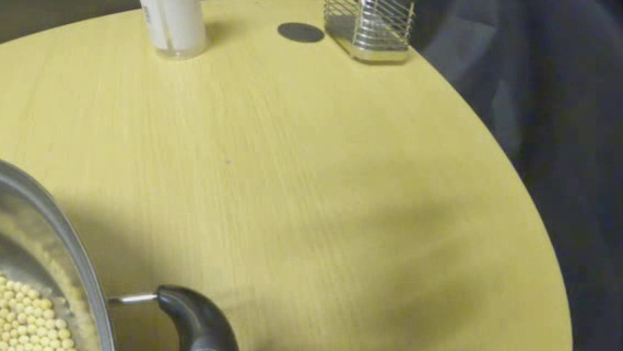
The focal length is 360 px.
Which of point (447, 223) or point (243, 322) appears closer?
point (243, 322)

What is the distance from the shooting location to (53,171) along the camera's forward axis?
8.99 inches

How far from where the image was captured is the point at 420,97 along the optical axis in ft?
1.20

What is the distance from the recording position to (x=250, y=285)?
20.3 centimetres

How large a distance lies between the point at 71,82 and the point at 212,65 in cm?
15.9

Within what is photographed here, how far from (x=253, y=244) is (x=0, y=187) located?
16.0 centimetres

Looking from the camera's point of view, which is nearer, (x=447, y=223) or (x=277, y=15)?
(x=447, y=223)

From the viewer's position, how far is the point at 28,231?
5.42 inches

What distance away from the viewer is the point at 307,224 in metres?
0.24

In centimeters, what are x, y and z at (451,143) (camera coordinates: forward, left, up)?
(32.8, -14.3, 3.7)

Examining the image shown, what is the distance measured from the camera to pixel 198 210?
230 mm

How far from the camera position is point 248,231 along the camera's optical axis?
228 mm

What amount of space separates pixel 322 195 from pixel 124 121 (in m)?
0.19

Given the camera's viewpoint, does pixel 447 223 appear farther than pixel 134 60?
No

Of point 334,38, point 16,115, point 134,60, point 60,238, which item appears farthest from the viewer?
point 334,38

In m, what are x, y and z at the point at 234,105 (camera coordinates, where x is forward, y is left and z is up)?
(0.308, 0.066, 0.072)

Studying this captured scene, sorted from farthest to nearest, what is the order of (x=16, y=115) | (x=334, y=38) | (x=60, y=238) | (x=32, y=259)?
(x=334, y=38) > (x=16, y=115) > (x=32, y=259) > (x=60, y=238)

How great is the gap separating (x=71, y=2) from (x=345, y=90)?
0.42 meters

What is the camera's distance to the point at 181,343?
104mm

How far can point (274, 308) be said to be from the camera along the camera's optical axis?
197mm

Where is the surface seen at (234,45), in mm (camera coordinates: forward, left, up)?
(380, 76, 172)

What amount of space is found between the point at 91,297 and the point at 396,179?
238mm

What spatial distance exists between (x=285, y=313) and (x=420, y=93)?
294 mm
